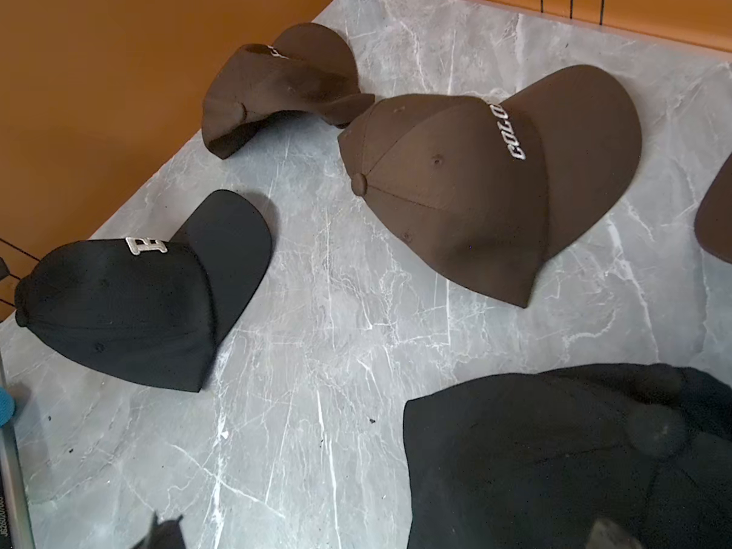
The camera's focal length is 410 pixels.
Input: Give me the depth of the brown cap near (488,183).
Output: Estimated at 28.1 centimeters.
Input: Give me the depth of the black cap near (133,305).
Output: Estimated at 39.8 centimeters.
Input: Any idea how wide the brown cap near (488,183) is?
Output: Just about 15.1 centimeters.
